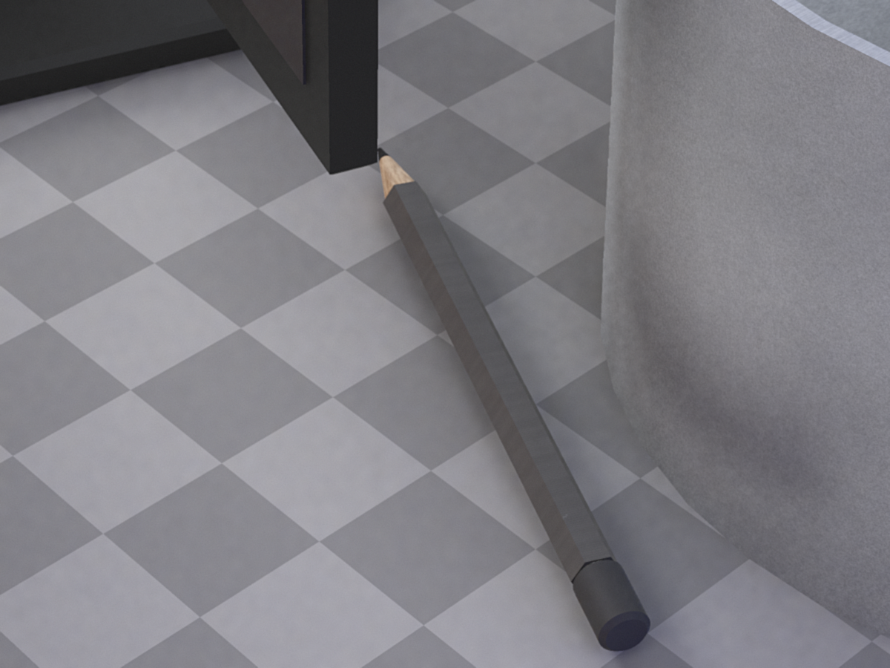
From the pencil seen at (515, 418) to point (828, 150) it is 102 millimeters.
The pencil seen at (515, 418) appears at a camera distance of 458 millimeters.
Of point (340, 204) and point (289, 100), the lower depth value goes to point (289, 100).
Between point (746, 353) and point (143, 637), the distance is 115 millimeters.
